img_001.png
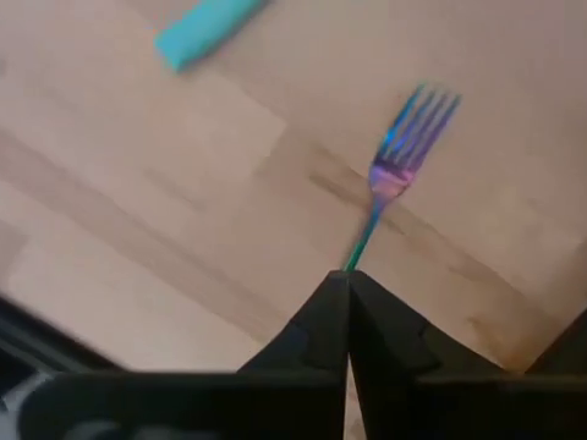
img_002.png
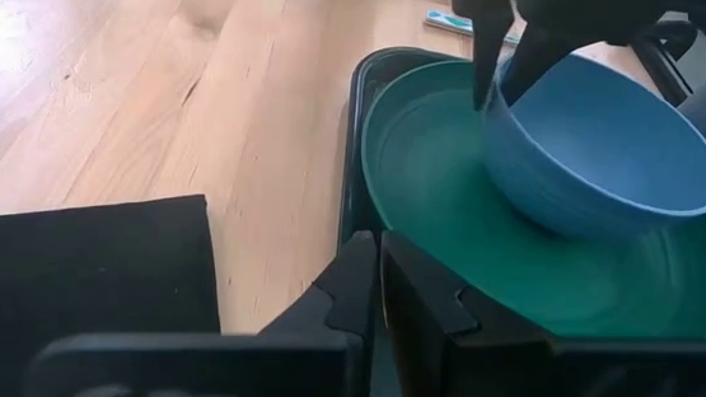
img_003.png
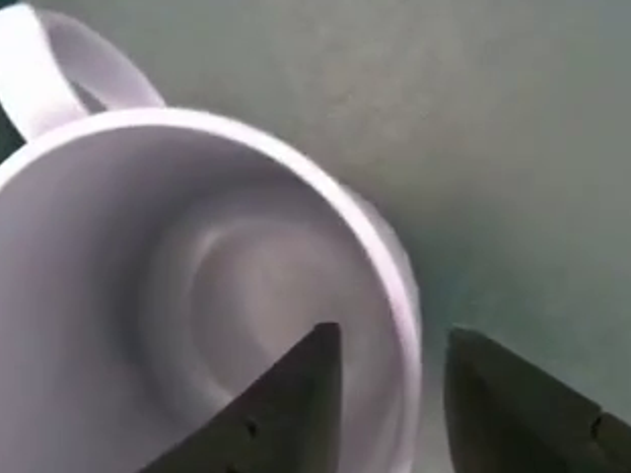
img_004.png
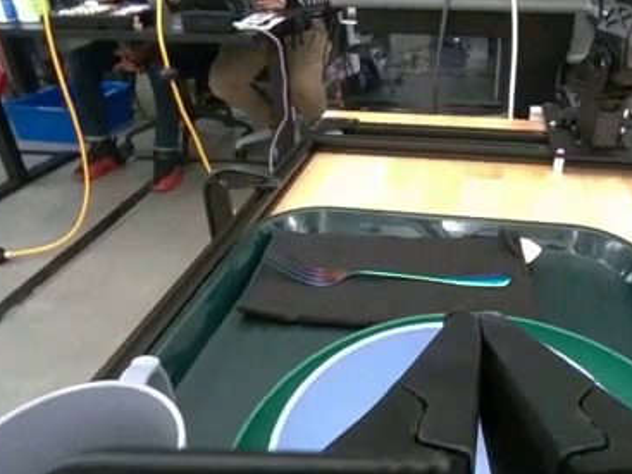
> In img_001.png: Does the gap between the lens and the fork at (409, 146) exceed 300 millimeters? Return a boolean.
false
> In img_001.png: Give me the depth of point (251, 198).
Roughly 215 millimeters.
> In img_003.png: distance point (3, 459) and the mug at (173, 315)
Around 61 millimeters, point to point.
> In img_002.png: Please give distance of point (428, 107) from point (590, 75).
Best guess: 122 millimeters.
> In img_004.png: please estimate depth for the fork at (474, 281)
445 millimeters, roughly.
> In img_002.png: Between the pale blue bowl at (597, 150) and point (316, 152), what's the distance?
It comes to 212 millimeters.
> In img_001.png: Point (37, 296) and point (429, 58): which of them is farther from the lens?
It's point (37, 296).
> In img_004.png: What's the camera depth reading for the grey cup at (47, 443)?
It's about 257 millimeters away.
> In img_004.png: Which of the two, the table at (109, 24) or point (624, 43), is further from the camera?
The table at (109, 24) is the farther one.
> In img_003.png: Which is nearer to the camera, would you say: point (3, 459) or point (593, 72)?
Point (3, 459).
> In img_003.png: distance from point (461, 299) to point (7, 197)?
Straight line: 124 millimeters.
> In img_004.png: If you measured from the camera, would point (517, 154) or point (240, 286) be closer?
That would be point (240, 286).
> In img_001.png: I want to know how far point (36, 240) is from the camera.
It's roughly 236 millimeters from the lens.
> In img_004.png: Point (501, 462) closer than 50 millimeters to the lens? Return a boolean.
false
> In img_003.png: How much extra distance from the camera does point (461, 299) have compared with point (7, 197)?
80 millimeters.
